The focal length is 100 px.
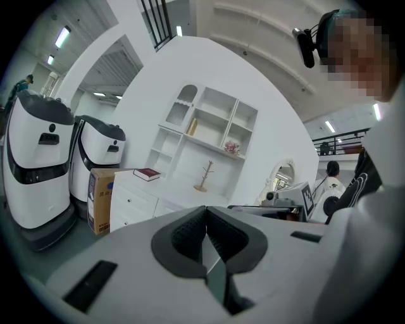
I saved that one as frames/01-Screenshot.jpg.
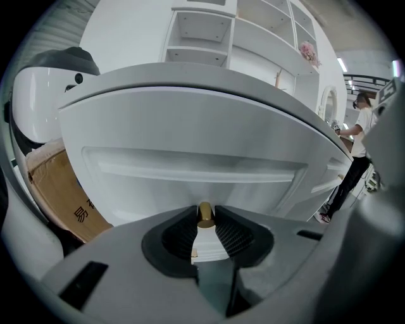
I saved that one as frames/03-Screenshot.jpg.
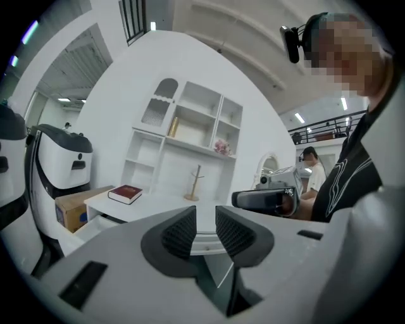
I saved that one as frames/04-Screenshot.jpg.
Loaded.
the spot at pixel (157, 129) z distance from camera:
720 millimeters
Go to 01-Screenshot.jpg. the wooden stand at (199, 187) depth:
1077 millimeters
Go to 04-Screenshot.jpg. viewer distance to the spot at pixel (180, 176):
1023 millimeters
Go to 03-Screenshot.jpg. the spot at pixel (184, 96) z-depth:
63 millimeters
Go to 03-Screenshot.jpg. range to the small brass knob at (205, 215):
96 millimeters
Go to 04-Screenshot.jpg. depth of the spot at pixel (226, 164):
1098 millimeters
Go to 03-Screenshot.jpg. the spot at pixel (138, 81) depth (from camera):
57 millimeters
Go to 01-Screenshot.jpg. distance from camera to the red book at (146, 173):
739 millimeters
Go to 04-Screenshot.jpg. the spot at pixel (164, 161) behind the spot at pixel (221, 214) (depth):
875 millimeters
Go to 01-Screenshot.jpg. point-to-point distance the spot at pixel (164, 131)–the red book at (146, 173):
568 millimeters
